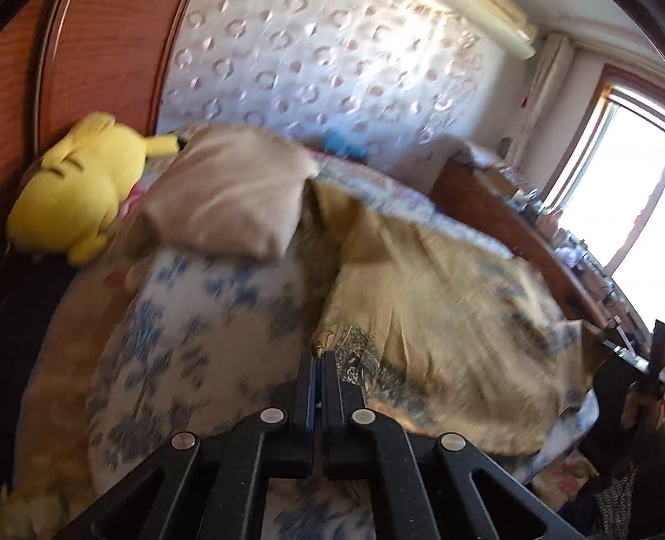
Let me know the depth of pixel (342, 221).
Around 299 mm.

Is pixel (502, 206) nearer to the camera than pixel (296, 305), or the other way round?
That's pixel (296, 305).

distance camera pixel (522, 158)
Close to 1696 mm.

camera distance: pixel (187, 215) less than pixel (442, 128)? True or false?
True.

